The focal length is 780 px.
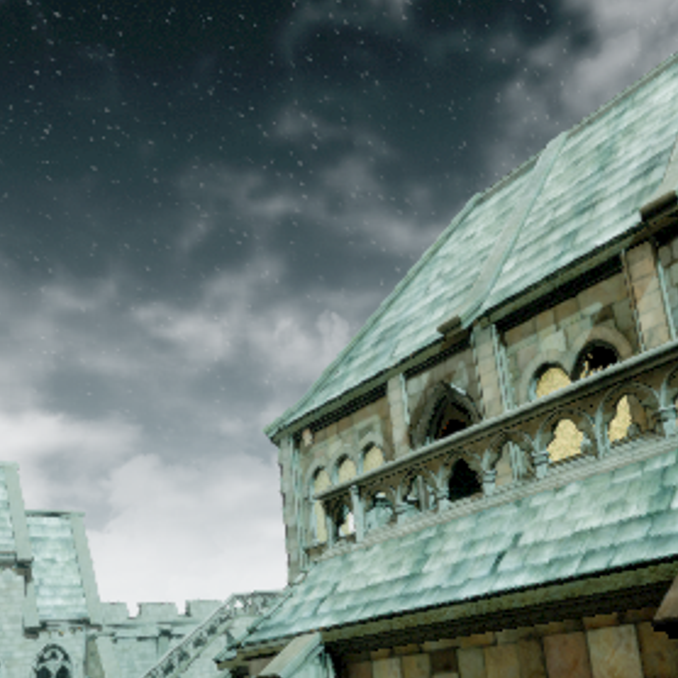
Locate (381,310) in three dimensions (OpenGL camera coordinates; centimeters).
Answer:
(118, 56, -2094)

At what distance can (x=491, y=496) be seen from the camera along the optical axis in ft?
35.8

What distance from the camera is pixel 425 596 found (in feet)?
32.8

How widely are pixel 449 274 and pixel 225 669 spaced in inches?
428

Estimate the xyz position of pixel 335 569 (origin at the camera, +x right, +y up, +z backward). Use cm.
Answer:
(-6, -400, -1294)

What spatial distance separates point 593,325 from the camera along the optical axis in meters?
13.0

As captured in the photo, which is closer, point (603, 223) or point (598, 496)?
point (598, 496)

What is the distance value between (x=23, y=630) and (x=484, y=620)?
112ft

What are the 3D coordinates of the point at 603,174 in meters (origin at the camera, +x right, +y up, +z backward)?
(5.19, 3.05, -15.70)

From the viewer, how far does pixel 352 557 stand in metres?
12.8

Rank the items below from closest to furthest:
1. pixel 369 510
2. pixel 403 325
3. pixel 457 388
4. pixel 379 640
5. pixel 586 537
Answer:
pixel 586 537
pixel 379 640
pixel 369 510
pixel 457 388
pixel 403 325

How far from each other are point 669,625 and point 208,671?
40294 mm

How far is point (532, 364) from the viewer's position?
546 inches

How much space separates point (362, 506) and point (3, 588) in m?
30.6

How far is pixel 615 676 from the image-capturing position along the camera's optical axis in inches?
304

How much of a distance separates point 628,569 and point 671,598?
0.89m

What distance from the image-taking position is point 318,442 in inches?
741

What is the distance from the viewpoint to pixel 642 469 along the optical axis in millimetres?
8730

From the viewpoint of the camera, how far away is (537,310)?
14.0 m

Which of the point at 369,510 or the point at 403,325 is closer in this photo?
the point at 369,510

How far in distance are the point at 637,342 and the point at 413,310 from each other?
7.68 m

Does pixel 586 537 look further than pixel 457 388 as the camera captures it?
No

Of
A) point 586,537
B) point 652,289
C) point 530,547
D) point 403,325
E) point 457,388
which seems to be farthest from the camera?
point 403,325
